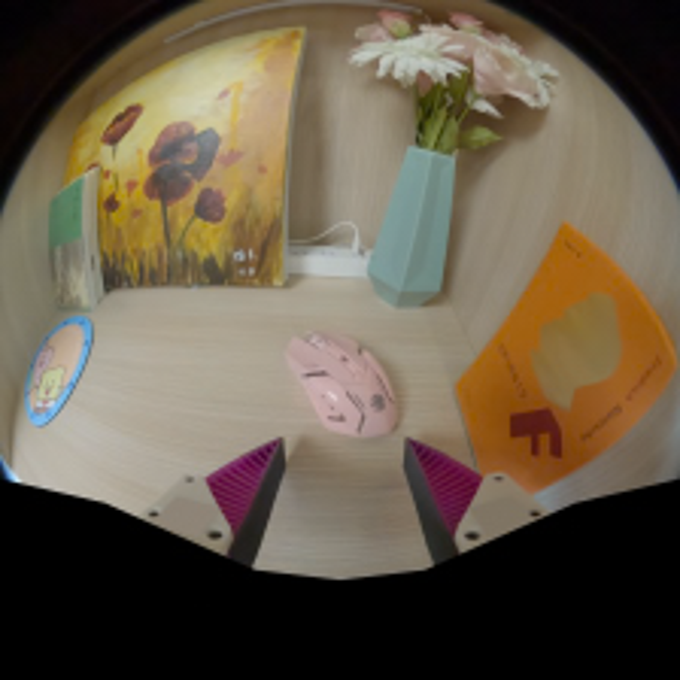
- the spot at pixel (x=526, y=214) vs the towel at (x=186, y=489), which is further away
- not found
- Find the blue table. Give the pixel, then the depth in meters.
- blue table not visible
- Estimate depth: the flower painting at (x=189, y=168). Give it in meters.
- 0.235 m
- The spot at pixel (x=299, y=347) — depth in meters?
- 0.240 m
- Give an estimate of the distance between the mouse at (x=344, y=384) and the spot at pixel (x=438, y=532). Give it in meters.
- 0.138 m
- Point to a teal vase, then give the depth in meters.
- (x=417, y=220), 0.244 m
- Which of the spot at pixel (x=502, y=396) and the orange card at (x=563, y=359) is the camera farther from?
- the spot at pixel (x=502, y=396)
